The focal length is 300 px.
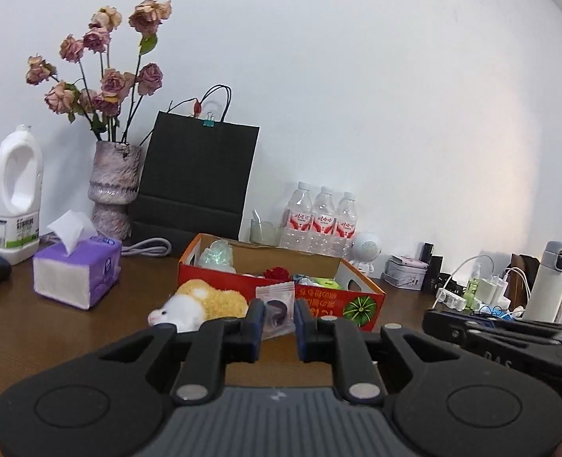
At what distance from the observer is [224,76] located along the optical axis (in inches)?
27.83

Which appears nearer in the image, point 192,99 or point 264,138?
point 192,99

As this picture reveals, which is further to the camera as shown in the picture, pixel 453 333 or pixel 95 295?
pixel 95 295

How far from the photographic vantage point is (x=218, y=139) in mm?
637

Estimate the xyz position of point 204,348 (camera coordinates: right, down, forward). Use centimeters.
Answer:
(-2.2, 3.4, 7.8)

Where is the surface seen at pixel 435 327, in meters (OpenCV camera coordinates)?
(0.108, 0.068, 0.177)

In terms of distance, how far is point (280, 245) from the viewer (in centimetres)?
75.1

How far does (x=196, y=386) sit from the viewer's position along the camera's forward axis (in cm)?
6.0

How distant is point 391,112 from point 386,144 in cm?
10.0

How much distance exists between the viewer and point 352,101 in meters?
0.76

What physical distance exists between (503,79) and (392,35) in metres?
0.53

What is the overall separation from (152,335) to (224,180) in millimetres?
584

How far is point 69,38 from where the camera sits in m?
0.44

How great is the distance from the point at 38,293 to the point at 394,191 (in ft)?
2.83

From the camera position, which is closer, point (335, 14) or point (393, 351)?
point (393, 351)

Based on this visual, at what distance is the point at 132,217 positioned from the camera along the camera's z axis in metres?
0.66

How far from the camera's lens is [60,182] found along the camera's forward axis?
0.69 metres

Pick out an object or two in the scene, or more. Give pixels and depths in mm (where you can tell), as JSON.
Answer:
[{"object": "black paper bag", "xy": [198, 180], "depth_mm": 639}, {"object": "purple tissue box", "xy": [78, 271], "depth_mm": 309}, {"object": "red cardboard box", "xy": [344, 303], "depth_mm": 442}, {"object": "white jug", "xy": [14, 202]}, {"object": "white flask", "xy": [547, 281]}, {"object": "yellow-and-white plush toy", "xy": [198, 305], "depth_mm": 338}]
